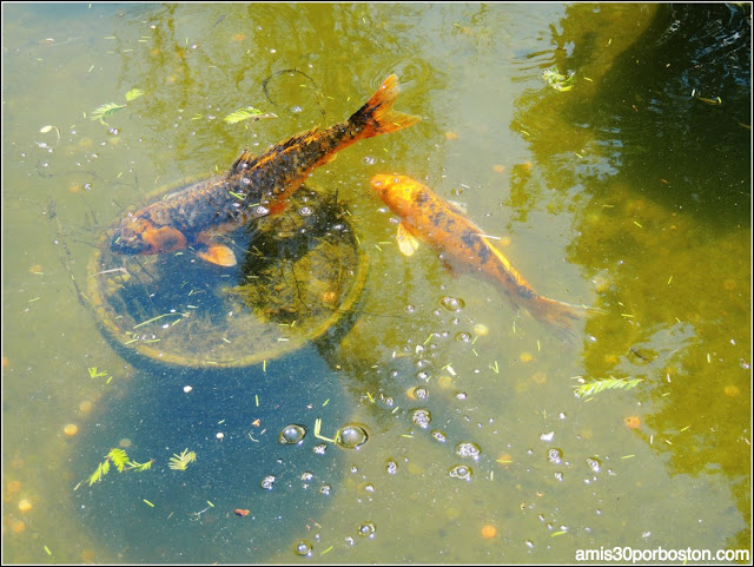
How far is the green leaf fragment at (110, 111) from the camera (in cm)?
545.7
